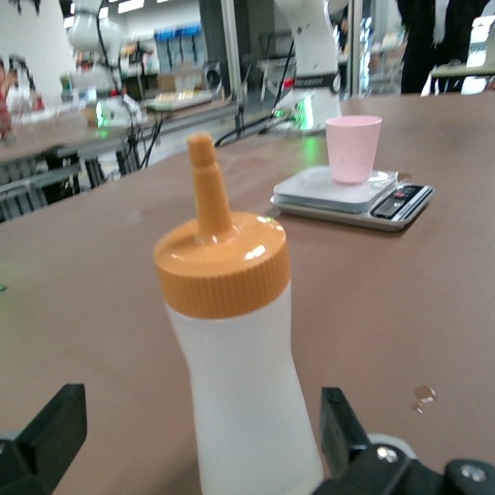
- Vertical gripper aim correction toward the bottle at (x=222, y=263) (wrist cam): Up
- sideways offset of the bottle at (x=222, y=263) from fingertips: Right: 0.7 centimetres
